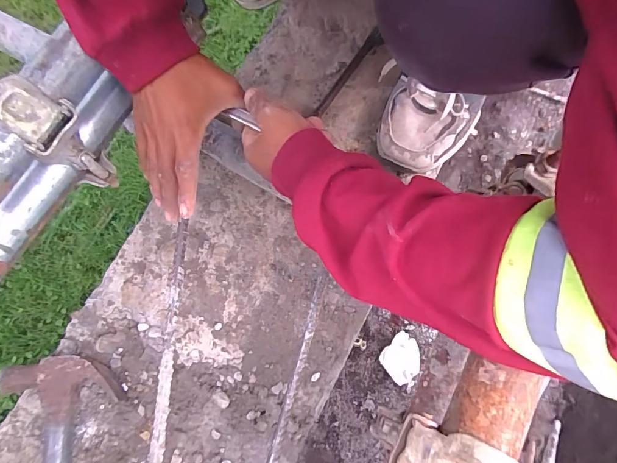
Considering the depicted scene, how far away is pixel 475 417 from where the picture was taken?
25.0cm

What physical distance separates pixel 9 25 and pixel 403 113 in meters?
0.505

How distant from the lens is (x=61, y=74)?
31.6cm

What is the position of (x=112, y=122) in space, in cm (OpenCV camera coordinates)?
(-20.5, -11.4, 39.4)

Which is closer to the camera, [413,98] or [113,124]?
[113,124]

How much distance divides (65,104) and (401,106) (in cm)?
34.9

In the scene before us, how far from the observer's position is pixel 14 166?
30.8cm

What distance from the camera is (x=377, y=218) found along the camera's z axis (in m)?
0.243

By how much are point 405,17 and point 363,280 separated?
0.551 ft

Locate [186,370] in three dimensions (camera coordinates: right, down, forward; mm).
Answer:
(-137, 156, 425)

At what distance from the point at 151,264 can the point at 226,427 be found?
0.203 m

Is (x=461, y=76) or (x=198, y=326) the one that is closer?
(x=461, y=76)

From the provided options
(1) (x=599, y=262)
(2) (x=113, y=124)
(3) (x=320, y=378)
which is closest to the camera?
(1) (x=599, y=262)

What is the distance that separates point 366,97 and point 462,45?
0.362 meters

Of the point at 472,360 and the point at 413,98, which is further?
the point at 413,98

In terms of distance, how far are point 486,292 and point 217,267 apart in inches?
12.71

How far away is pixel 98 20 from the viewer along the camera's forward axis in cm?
30.4

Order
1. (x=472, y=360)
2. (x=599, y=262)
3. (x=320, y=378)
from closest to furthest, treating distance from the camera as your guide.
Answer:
1. (x=599, y=262)
2. (x=472, y=360)
3. (x=320, y=378)

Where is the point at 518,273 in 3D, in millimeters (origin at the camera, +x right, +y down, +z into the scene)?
(102, 21, 193)

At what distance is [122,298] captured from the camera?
439 millimetres

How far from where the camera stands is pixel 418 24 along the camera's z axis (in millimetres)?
168

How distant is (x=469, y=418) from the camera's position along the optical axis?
0.825ft

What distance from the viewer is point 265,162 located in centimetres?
31.6
